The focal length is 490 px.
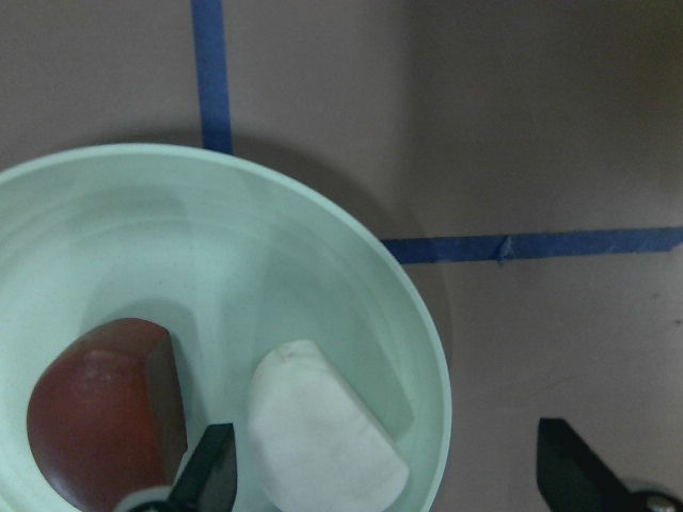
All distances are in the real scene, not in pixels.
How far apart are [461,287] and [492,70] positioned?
0.265 ft

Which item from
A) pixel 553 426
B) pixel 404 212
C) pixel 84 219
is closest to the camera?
pixel 553 426

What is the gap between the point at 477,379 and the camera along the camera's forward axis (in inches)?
8.10

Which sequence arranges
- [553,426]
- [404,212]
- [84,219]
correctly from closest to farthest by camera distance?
[553,426], [84,219], [404,212]

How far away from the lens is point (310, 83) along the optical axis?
0.171m

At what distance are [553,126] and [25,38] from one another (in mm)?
183

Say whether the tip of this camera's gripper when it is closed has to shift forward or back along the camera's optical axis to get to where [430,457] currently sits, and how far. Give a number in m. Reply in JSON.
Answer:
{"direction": "forward", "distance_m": 0.021}

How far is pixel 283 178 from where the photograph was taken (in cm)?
15.1

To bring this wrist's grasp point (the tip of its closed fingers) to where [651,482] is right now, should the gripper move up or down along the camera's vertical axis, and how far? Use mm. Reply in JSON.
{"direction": "down", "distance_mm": 47}

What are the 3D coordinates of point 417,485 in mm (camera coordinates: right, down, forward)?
(28, 86, 186)

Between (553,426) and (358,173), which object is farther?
(358,173)

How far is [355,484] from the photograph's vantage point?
0.164 metres

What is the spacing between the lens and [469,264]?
19.3 centimetres

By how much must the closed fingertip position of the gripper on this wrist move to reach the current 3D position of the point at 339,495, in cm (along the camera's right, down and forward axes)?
(-1.4, 2.1, 0.3)

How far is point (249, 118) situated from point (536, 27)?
0.106 meters

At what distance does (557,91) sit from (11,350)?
0.216 meters

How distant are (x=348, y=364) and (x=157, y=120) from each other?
0.112 meters

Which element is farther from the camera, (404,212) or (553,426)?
(404,212)

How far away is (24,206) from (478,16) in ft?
0.528

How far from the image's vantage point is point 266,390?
0.547ft

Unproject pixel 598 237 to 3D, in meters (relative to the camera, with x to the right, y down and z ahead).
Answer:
(0.100, -0.008, 0.195)

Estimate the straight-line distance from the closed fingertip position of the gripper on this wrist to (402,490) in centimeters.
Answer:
2.6

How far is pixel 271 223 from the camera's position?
0.169 m

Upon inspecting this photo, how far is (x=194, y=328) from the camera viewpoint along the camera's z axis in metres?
0.183

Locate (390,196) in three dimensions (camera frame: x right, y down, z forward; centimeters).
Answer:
(1.7, -2.3, 18.3)

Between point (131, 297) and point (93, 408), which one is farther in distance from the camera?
point (131, 297)

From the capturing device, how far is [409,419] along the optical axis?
18.7 centimetres
